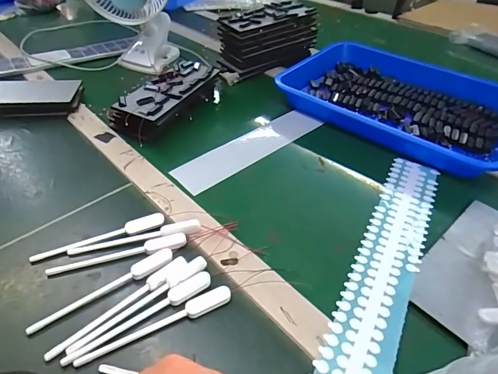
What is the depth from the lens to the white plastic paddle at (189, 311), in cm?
33.7
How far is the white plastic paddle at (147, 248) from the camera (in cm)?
39.7
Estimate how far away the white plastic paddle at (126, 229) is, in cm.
41.9
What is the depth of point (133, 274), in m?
0.362
